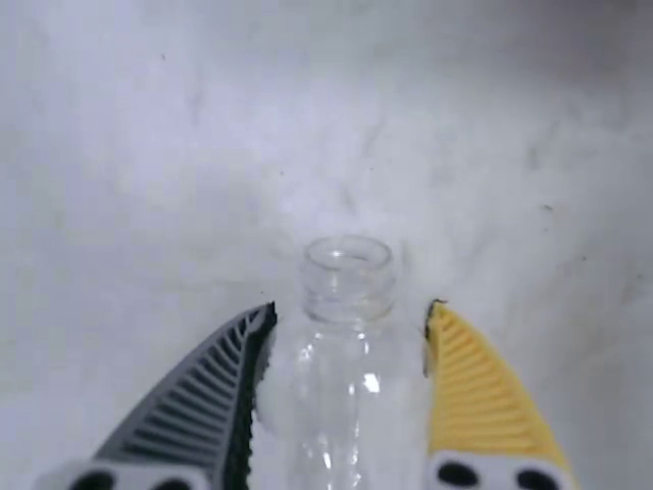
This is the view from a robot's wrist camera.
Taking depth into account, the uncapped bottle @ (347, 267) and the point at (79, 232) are 8.2 cm apart.
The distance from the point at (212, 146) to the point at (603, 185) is 11.5 cm.
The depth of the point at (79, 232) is 14.0 cm.
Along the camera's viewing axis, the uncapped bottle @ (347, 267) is 14.3 cm out.
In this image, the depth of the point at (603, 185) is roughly 13.5 cm.
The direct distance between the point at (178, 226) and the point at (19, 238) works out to 4.9 cm.
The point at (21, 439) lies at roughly 15.0 cm from the camera.
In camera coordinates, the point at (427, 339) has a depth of 14.2 cm.
